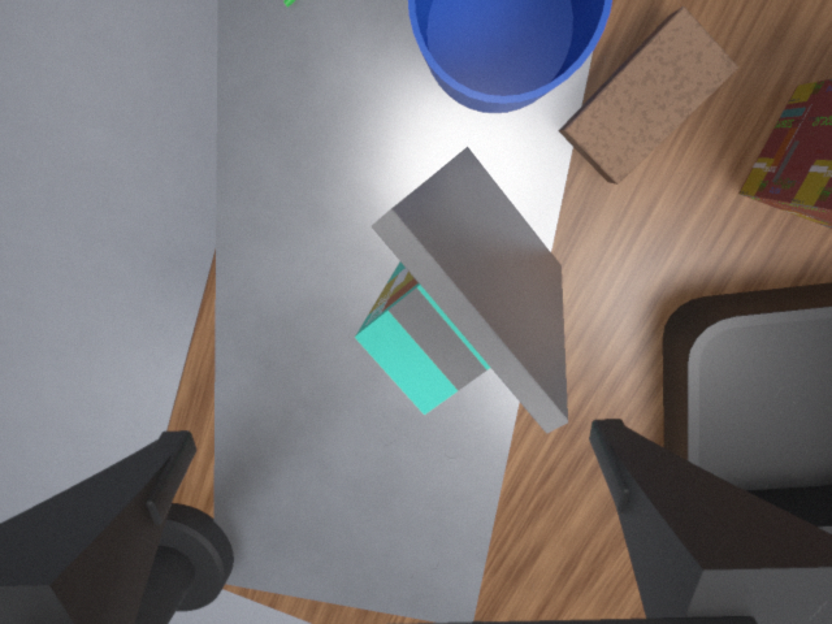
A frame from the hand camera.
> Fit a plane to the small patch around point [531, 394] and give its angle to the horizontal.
11°
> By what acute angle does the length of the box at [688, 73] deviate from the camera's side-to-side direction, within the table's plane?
47°
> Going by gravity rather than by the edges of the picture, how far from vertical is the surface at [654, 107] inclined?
90°
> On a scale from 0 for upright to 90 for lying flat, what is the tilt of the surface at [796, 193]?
0°
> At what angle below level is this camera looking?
72°
